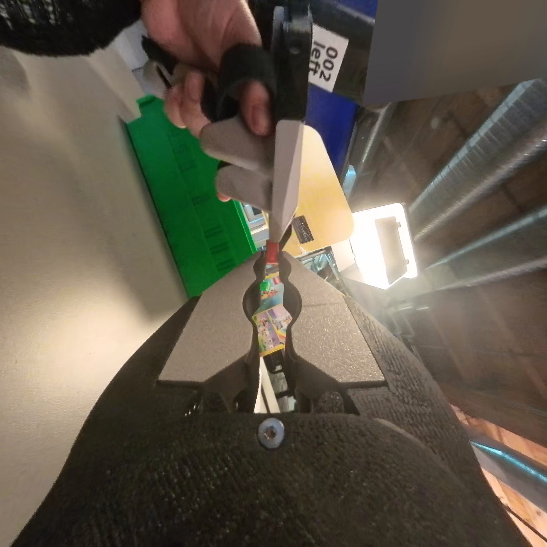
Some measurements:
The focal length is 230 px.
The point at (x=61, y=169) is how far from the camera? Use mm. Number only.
166
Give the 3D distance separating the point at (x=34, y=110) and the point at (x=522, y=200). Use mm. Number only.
3410
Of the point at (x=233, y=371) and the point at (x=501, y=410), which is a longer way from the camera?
point at (x=501, y=410)
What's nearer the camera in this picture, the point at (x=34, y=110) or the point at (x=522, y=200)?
point at (x=34, y=110)
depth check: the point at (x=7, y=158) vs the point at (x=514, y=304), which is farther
point at (x=514, y=304)
